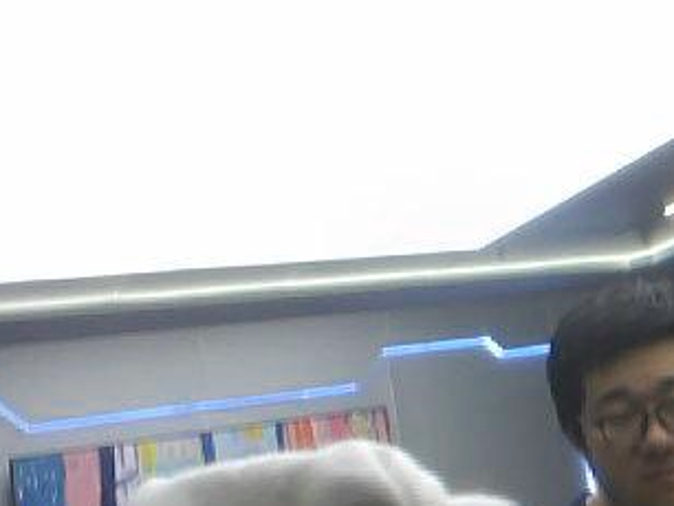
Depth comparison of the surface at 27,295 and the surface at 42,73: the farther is the surface at 27,295.
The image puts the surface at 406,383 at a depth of 5.34 m.
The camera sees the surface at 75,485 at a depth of 4.63 m.
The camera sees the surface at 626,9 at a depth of 2.56 m.
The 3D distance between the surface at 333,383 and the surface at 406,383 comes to 0.37 m.
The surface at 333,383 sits 5.26 m from the camera.
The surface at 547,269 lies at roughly 5.41 m from the camera.
